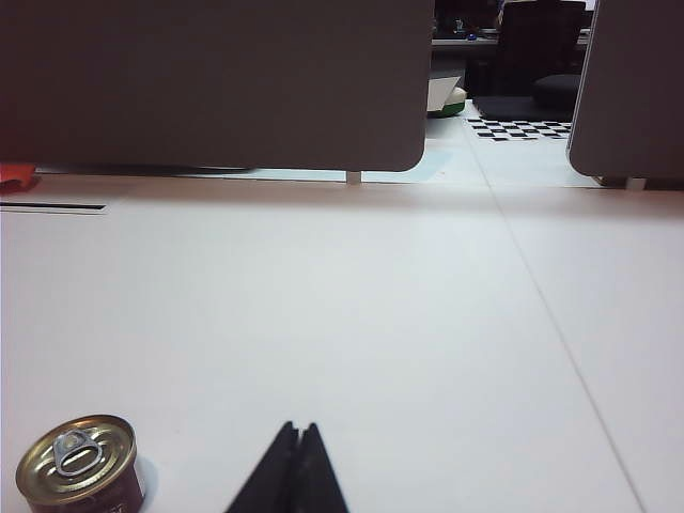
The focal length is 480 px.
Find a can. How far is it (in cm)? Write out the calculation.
Location: (79, 469)
Endpoints: (18, 463), (134, 463)
Apparent size = 134 - 18 = 116 px
Real size ~ 5.7 cm
Distance = focal length * real size / apparent size = 480 * 5.7 / 116 = 23.6 cm
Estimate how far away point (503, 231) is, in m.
0.58
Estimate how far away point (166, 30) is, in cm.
65.0
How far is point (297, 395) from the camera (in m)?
0.34
